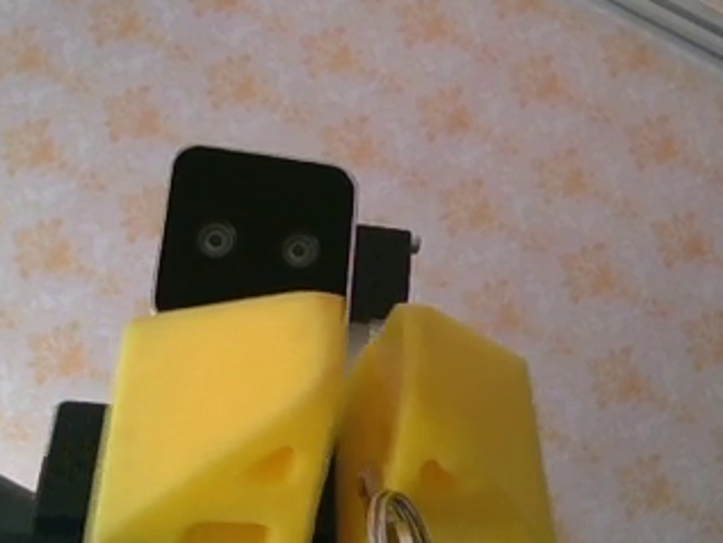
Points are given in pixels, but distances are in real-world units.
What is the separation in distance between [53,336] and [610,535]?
0.501 metres

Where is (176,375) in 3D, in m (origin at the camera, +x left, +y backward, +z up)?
(0.023, -0.111, -0.013)

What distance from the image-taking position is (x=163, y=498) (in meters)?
0.102

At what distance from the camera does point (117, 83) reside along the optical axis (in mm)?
828

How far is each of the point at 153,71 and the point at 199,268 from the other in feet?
2.234

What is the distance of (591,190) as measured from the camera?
0.809 m

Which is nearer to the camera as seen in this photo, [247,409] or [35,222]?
[247,409]

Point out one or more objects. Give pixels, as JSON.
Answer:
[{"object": "small metal key ring", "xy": [397, 523]}]

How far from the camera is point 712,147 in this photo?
817mm

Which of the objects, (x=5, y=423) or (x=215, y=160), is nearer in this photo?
(x=215, y=160)

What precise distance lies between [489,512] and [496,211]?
0.710 metres

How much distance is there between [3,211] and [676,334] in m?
0.604

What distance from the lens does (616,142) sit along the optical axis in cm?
81.8

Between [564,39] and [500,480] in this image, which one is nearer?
[500,480]

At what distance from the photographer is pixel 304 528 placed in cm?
10.7

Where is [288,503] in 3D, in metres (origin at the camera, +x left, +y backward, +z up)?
(0.008, -0.104, -0.027)

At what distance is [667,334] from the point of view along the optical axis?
779mm

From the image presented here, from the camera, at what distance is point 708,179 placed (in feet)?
2.658
